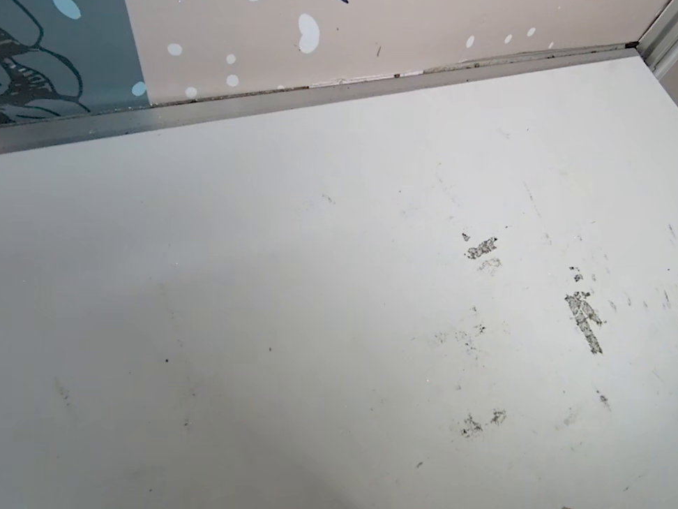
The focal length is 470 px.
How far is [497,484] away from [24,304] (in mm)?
262

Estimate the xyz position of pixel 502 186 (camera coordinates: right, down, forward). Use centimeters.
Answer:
(13.3, -5.1, 36.2)

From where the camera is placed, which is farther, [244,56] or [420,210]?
[244,56]

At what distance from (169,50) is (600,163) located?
356 millimetres

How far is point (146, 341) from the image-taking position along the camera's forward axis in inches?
10.49

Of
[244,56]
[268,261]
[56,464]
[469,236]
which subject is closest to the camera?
[56,464]

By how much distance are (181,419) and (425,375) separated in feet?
0.43

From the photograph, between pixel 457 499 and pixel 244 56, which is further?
pixel 244 56

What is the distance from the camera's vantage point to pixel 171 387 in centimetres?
25.8

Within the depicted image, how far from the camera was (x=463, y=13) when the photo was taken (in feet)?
1.33

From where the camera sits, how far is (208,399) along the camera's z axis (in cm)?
25.7

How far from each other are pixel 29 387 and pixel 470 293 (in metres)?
0.24

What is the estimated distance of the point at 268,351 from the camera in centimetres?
27.3

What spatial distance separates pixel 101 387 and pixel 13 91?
18.0 cm

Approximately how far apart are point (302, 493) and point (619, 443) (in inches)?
8.10

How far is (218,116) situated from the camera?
0.35 metres

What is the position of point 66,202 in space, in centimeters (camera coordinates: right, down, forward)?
(-14.4, -2.6, 29.5)

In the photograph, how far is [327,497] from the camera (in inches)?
9.56

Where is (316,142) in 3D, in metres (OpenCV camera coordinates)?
(-0.012, -0.074, 0.348)

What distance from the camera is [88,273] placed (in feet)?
0.91

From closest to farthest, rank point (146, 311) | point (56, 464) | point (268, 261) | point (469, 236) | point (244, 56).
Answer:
point (56, 464), point (146, 311), point (268, 261), point (469, 236), point (244, 56)

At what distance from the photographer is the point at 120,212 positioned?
0.976 feet
